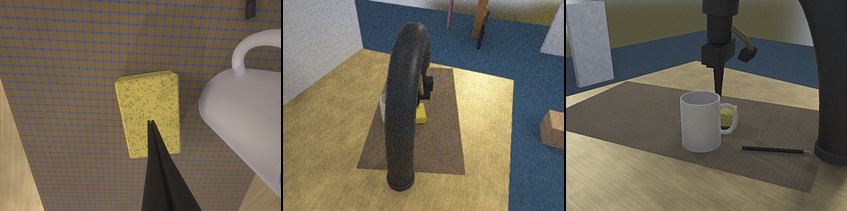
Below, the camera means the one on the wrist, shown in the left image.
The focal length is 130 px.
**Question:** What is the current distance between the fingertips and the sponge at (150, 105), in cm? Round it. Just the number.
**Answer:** 2

